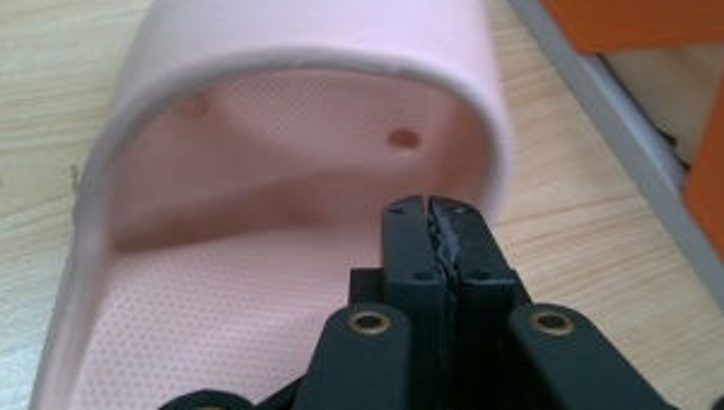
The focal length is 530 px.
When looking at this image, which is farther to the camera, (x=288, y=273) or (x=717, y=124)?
(x=717, y=124)

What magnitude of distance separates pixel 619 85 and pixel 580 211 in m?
0.059

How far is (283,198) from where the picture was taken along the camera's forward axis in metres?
0.164

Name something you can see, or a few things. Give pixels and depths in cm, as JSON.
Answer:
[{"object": "pink footbed", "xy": [259, 150], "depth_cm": 16.7}]

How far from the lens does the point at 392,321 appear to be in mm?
74

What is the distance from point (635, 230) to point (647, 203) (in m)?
0.015

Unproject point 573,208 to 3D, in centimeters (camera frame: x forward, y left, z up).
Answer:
(19.7, -8.0, -0.1)

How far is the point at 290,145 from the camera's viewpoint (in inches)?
6.72

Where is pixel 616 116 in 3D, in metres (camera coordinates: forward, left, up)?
(0.210, -0.103, 0.035)

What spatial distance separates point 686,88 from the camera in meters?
0.192

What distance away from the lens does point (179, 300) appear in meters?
0.134

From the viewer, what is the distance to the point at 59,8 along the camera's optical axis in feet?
0.583

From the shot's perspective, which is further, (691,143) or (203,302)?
(691,143)

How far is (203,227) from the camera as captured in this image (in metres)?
0.151

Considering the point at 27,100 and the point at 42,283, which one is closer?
the point at 42,283

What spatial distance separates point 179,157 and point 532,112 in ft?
0.451

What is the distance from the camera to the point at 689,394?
0.174 metres

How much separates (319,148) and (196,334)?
0.072 meters
